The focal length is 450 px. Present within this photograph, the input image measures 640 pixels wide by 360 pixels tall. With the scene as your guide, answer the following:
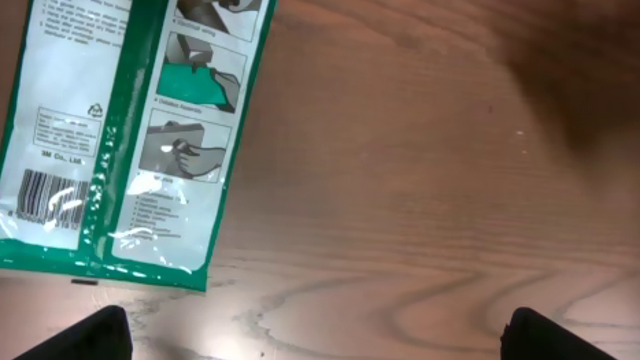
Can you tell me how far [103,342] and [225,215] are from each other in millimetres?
233

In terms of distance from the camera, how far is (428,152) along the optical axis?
0.354 meters

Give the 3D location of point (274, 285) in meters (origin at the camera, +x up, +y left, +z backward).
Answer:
(-0.080, 0.034, -0.338)

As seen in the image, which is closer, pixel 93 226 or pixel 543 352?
pixel 543 352

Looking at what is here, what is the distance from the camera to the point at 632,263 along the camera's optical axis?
1.499ft

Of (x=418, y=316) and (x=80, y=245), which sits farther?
(x=418, y=316)

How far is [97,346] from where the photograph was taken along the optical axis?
0.082 metres

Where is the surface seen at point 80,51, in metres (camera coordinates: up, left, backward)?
(0.074, 0.138, -0.252)

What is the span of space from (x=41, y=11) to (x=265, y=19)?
128mm

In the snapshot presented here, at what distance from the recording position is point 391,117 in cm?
33.8

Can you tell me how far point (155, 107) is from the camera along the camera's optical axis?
269mm

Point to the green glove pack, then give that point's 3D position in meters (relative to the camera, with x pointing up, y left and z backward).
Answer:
(132, 92), at (0.053, 0.112, -0.263)

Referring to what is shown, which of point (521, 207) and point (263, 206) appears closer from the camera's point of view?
point (263, 206)

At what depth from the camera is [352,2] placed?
30.9cm

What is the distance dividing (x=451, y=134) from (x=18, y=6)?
1.002 feet

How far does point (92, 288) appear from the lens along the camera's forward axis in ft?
0.975

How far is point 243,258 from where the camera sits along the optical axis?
1.068 feet

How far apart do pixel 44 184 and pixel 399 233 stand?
253mm
